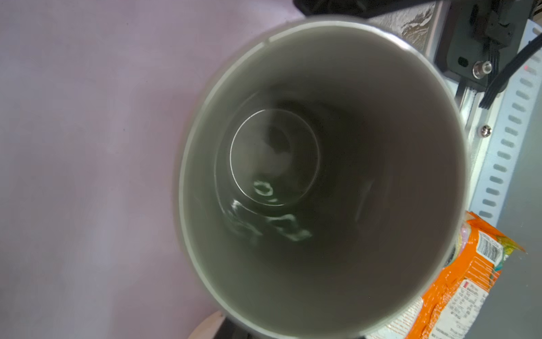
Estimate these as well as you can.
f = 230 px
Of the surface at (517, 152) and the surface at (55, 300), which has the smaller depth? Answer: the surface at (55, 300)
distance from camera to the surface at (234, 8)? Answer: 15.3 centimetres
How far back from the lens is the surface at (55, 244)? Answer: 15.6 centimetres
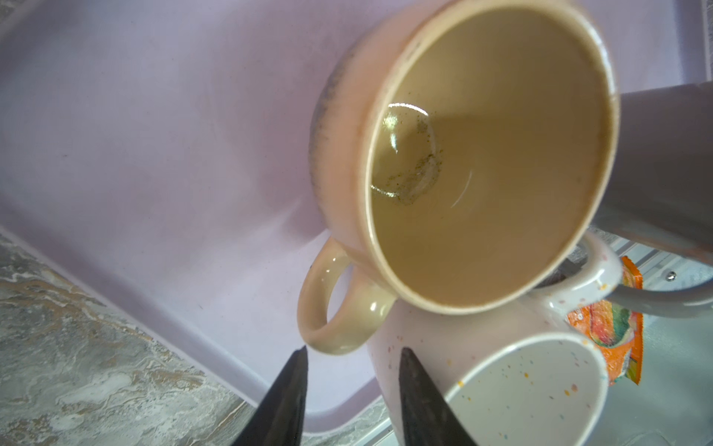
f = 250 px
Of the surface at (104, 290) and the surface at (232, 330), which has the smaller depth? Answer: the surface at (104, 290)
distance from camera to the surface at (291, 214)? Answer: 14.9 centimetres
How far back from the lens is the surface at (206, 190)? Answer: 13.5 centimetres
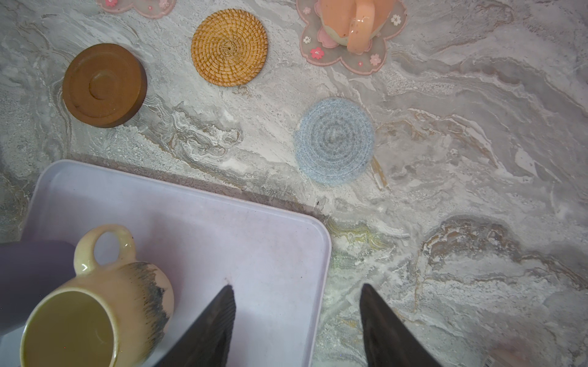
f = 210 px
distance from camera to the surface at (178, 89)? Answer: 28.8 centimetres
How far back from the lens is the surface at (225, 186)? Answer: 27.2 centimetres
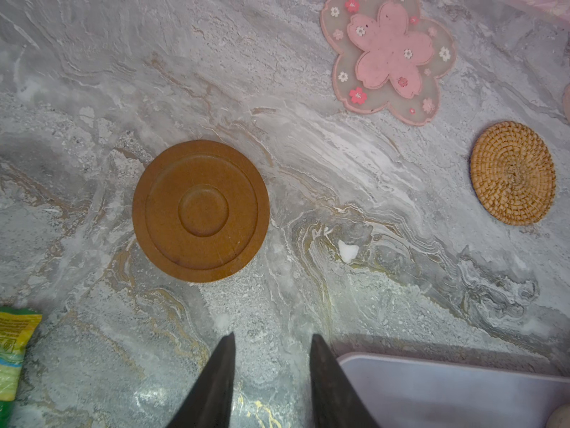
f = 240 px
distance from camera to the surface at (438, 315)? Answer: 24.4 centimetres
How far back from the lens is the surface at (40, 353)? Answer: 16.9 centimetres
